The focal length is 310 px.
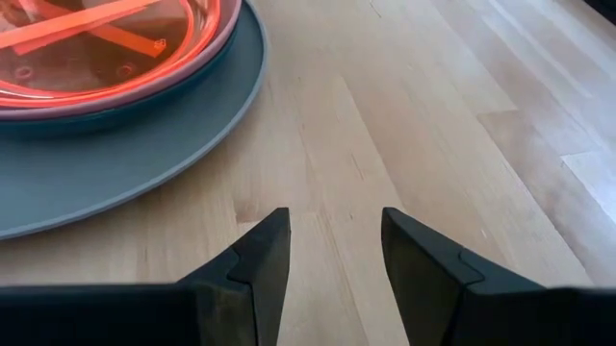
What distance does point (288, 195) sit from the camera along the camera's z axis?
172mm

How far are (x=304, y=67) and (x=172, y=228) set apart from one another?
149 millimetres

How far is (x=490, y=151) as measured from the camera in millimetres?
219

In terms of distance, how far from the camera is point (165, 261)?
0.142m

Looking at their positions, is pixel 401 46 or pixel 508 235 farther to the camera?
pixel 401 46

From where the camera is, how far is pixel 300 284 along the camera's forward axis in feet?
0.482

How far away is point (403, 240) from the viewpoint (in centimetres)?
8.6

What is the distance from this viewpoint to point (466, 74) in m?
0.266

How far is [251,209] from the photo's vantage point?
164 mm

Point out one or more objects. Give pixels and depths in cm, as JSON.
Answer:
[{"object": "large grey plate", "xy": [115, 164], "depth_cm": 15.1}]

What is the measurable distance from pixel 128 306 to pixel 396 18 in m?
0.326

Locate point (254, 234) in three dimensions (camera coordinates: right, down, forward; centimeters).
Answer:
(-1.4, 1.6, 8.3)

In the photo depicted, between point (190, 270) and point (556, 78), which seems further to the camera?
point (556, 78)

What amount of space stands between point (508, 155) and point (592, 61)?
0.199 m

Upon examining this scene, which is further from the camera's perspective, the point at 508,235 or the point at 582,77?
the point at 582,77

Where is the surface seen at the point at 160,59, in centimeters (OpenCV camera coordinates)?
(-8.3, -6.5, 17.7)

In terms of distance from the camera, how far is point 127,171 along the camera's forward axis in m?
0.147

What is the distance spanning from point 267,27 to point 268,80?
0.064 metres
